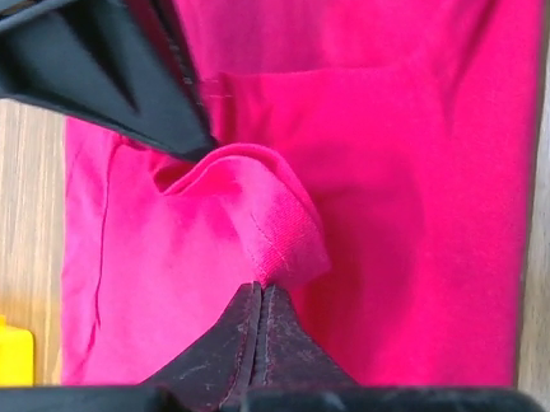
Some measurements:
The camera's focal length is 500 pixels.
From where this photo was taken, how far away is the spot at (x=542, y=378)? Tell me briefly. Somewhere near 16.4 cm.
How far is the spot at (x=507, y=157) from me, looking through this camera? Tell me briefly. Depth: 17.3 cm.
What's the distance from my viewpoint to the spot at (x=290, y=280)? Tell me briefly. Around 15.1 cm.
How big is the depth gap between the spot at (x=145, y=369) and the spot at (x=516, y=59)? Tell me briefly. 11.8 cm behind.
Which one is less deep in the scene, the spot at (x=239, y=274) or the spot at (x=101, y=183)? Tell me briefly. The spot at (x=239, y=274), I think.
Now find how far the spot at (x=542, y=378) is from the spot at (x=516, y=59). Tell me briefly. The distance is about 11.1 cm.
